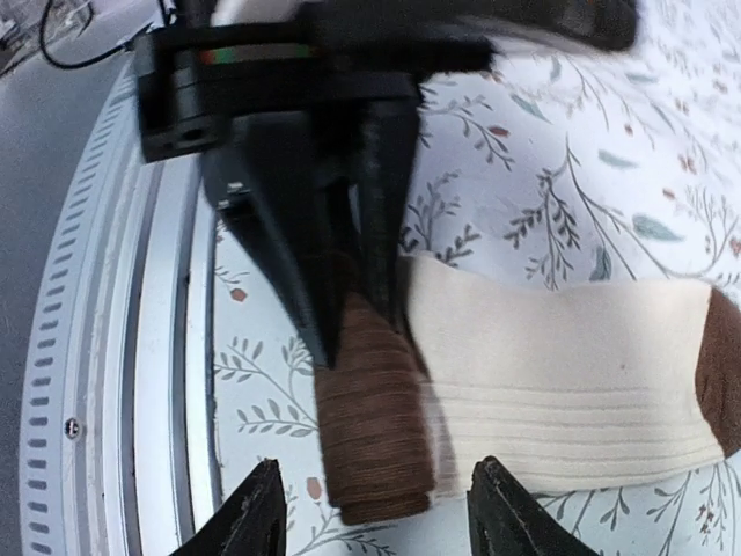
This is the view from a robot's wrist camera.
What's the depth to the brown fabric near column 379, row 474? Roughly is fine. Along the camera's viewing axis, the brown fabric near column 379, row 474 is 10 centimetres out.
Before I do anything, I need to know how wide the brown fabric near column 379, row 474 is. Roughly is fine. Width-wise, the brown fabric near column 379, row 474 comes in at 3 centimetres.
